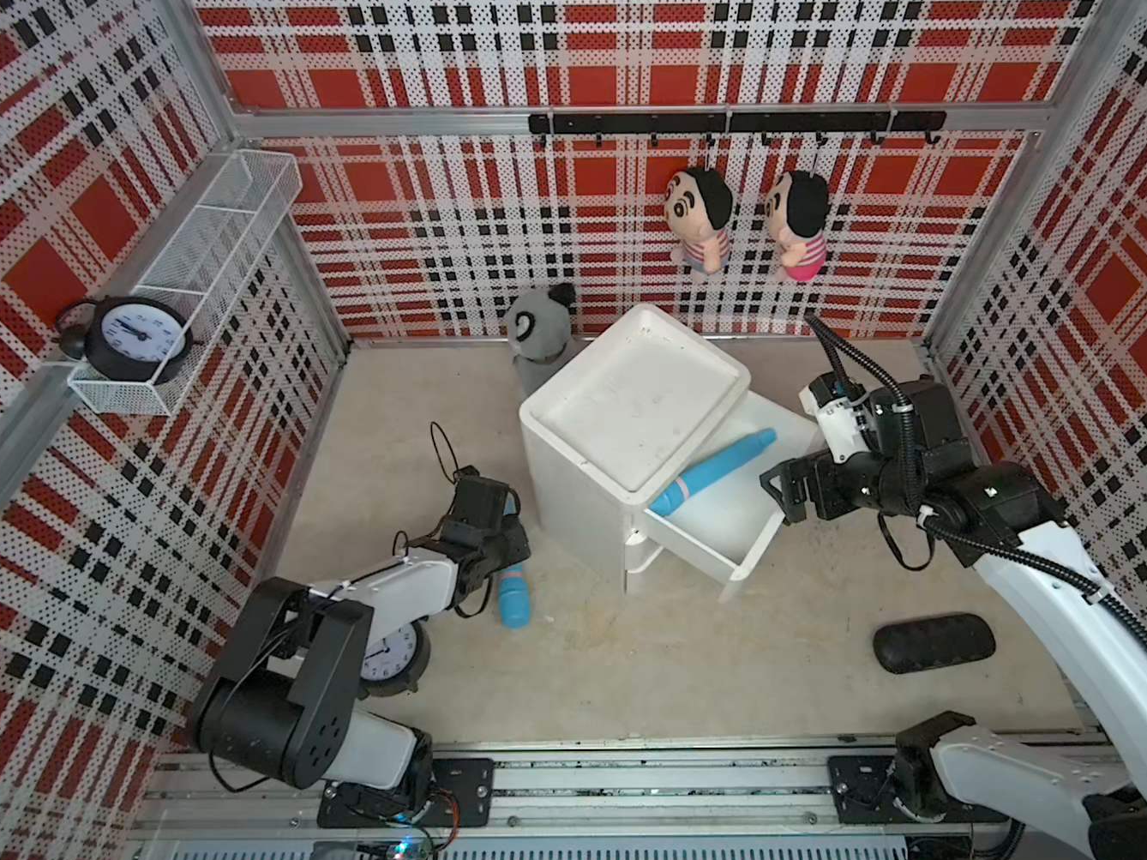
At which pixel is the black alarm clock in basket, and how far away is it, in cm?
(127, 338), 64.7 cm
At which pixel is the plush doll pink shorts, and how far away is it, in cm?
(798, 202), 95.4 cm
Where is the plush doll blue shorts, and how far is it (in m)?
(697, 199), 0.931 m
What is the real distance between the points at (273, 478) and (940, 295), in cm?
124.3
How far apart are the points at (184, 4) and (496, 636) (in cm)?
91.4
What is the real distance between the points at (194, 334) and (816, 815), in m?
0.89
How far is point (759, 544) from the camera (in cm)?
72.5
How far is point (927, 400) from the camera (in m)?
0.54
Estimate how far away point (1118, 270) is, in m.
0.83
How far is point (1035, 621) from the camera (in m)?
0.47
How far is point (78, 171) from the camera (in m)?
0.67
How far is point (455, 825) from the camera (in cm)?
72.6
